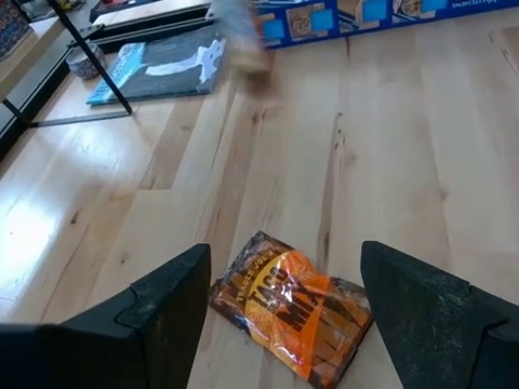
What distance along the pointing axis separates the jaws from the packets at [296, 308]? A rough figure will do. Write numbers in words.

One hundred fourteen millimetres

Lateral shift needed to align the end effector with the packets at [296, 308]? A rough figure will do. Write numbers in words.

Right by twenty-three millimetres

